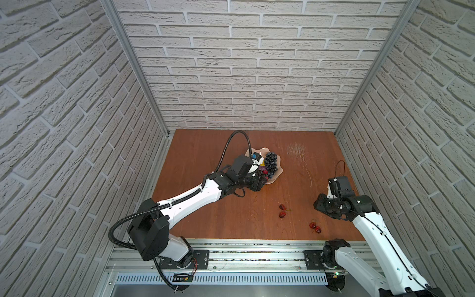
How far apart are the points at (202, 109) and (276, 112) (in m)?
0.479
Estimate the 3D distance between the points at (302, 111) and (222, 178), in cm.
79.2
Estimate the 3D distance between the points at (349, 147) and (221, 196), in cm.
96.6
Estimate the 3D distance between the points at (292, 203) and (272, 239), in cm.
21.1
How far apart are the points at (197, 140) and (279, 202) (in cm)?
65.2
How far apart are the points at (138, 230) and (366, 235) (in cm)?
60.6
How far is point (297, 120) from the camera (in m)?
1.222
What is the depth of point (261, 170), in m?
0.987
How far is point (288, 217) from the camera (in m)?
0.878
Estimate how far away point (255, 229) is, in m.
0.834
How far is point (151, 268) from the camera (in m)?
0.724
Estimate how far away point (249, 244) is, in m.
0.820
